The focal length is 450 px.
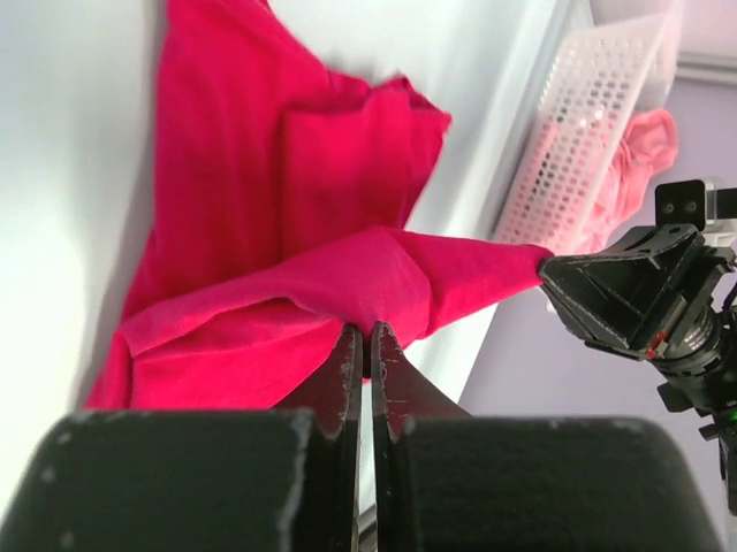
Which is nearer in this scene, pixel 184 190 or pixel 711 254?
pixel 184 190

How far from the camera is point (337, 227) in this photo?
281 mm

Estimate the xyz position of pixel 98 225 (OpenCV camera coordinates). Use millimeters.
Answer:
(-109, -19, 179)

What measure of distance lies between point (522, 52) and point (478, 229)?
0.622 ft

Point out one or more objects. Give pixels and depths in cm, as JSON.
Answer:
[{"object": "red cloth", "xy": [288, 207], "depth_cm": 25.2}]

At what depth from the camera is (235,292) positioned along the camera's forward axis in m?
0.20

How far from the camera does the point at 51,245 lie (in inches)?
6.60

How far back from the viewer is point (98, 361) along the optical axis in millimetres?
203

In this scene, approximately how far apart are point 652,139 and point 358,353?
681 mm

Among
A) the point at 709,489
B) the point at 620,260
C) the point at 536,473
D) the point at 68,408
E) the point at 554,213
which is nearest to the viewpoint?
the point at 536,473

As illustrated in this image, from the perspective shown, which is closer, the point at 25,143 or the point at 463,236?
the point at 25,143

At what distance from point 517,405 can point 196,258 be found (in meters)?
0.68

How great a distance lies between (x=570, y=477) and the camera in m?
0.03

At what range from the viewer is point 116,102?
0.17 meters

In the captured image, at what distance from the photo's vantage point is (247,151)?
0.22 metres

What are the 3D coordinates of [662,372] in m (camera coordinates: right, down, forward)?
(0.232, 0.078, 0.351)

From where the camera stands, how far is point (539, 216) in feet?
1.72

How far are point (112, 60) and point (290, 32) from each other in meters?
0.09
